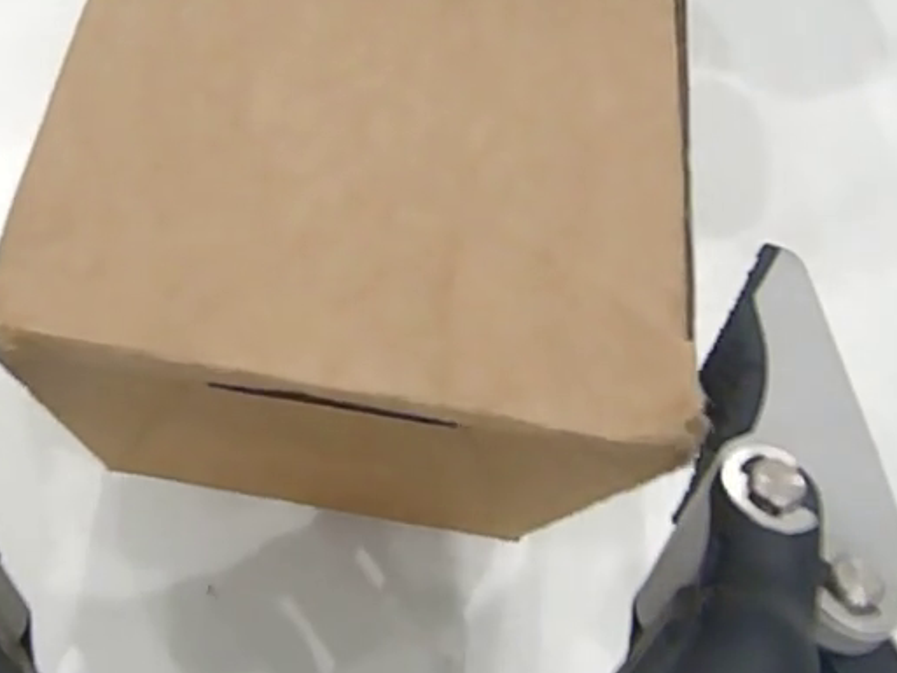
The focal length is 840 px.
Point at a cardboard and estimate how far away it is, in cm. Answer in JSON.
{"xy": [348, 224], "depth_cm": 9.2}
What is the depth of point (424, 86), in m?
0.102
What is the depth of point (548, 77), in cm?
10.5
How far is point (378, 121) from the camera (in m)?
0.099
